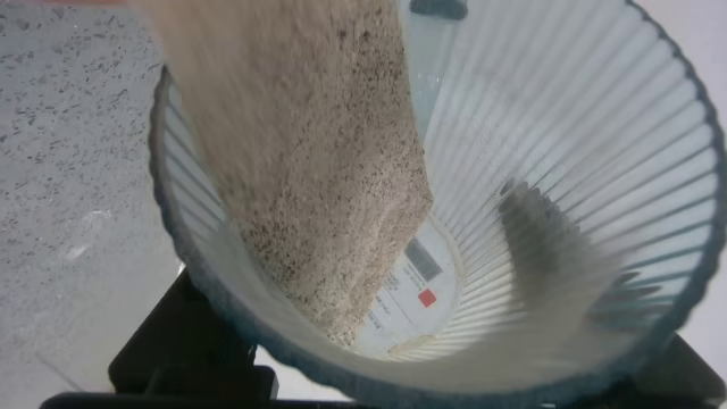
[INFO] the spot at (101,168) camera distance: 23.9 cm
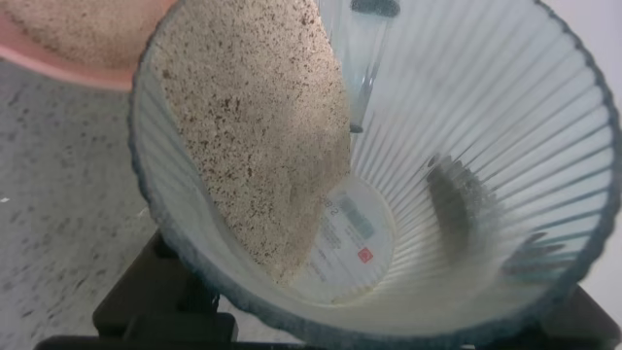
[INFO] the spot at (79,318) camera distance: 17.7 cm
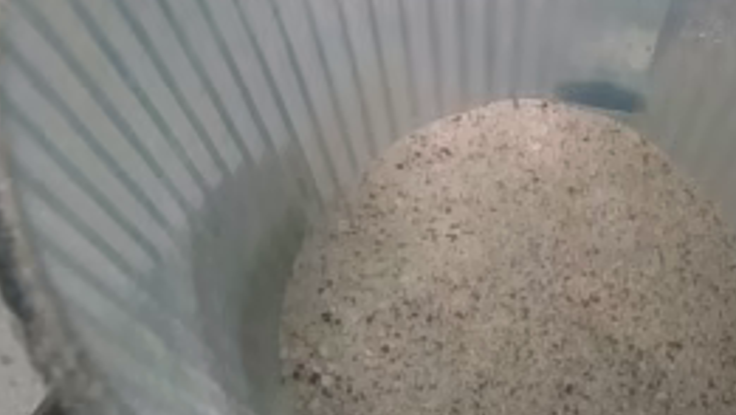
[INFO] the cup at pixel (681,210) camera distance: 15.4 cm
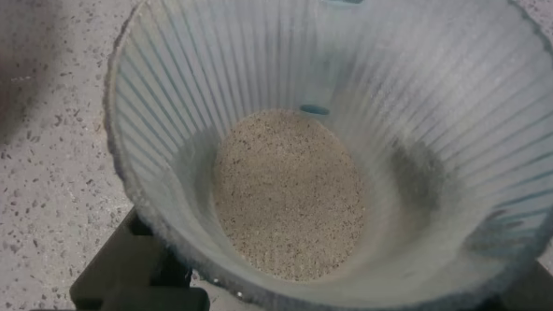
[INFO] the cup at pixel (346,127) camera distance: 15.8 cm
